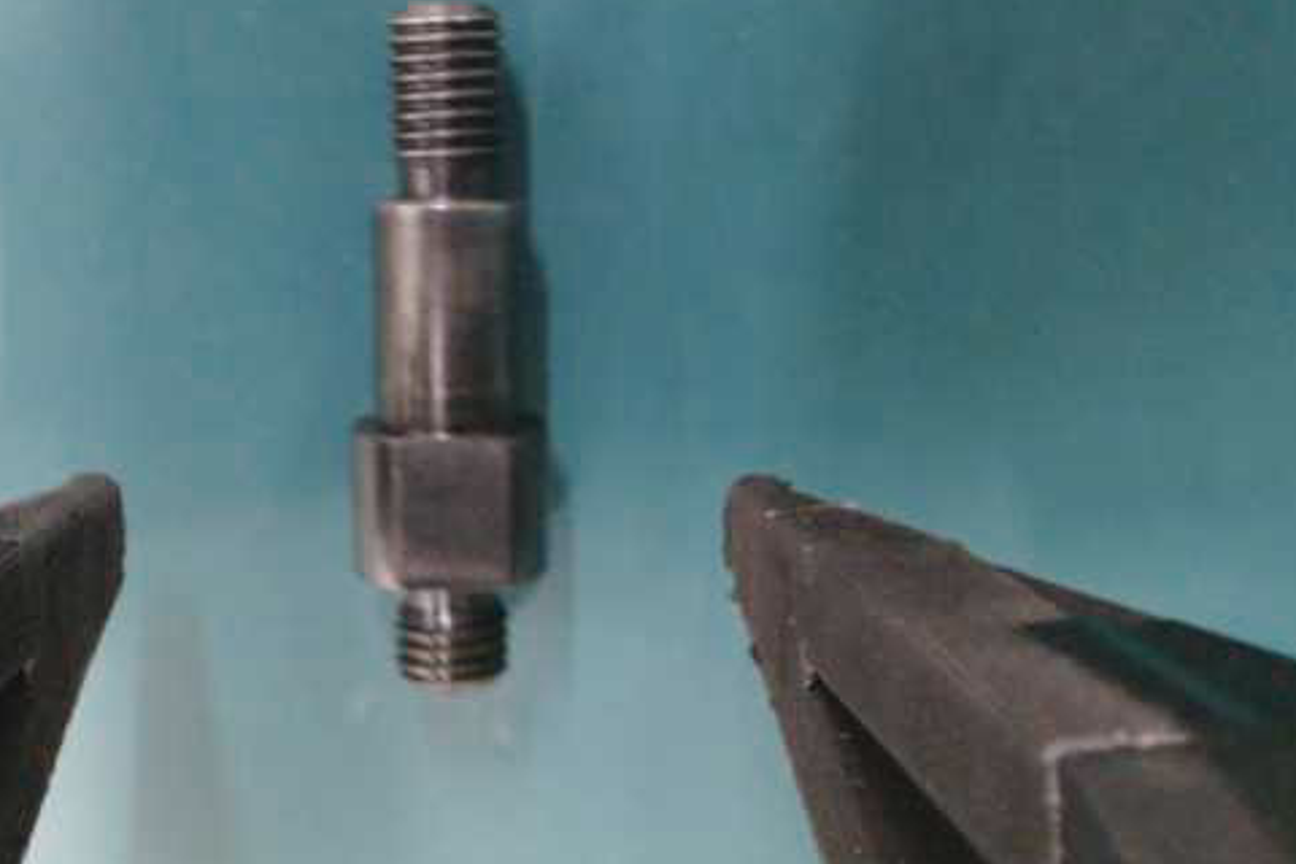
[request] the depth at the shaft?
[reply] 0.144m
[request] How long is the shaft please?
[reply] 0.057m
